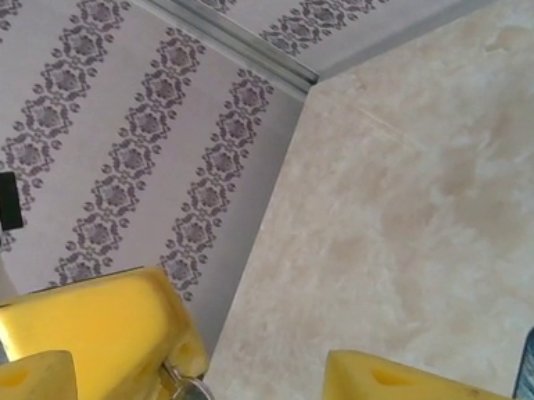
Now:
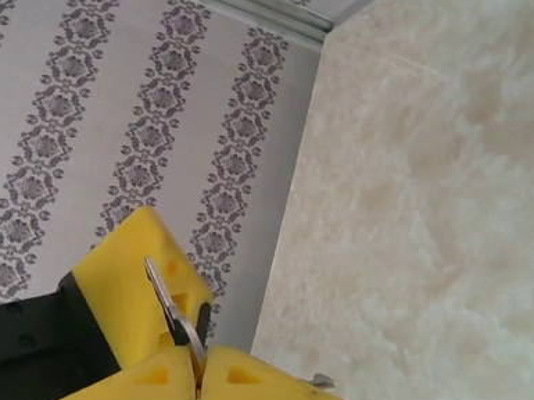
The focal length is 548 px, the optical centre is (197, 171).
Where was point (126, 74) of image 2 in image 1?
[117, 95]
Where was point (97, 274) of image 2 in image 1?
moved
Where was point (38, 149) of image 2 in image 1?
[20, 156]
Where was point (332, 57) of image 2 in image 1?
[314, 109]
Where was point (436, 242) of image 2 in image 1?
[400, 299]
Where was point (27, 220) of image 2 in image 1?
out of view
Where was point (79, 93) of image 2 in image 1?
[69, 107]
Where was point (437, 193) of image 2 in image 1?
[406, 254]
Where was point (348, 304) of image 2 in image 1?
[309, 347]
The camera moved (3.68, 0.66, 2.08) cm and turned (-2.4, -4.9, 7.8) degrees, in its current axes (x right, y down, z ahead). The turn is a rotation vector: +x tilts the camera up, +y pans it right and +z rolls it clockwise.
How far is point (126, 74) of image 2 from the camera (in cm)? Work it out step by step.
Same point in image 1: (117, 95)
Lens distortion: small
With the camera's turn undone = (117, 95) rotated by (2.4, 4.9, -7.8) degrees = (153, 81)
Shift in x = 153 − 126 = 27 px
Pixels from centre = 153 − 197 = -44 px
Depth = (focal length × move right − pixels from centre × move ahead) ÷ shift = (548 × 3.68 − (-44) × 2.08) ÷ 27 = (2016.64 − (-91.52)) ÷ 27 = 2108.16 ÷ 27 = 78.1 cm
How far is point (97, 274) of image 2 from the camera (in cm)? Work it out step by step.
Same point in image 1: it moved, so can't triangulate
Depth by eye ≈ 19.2 cm
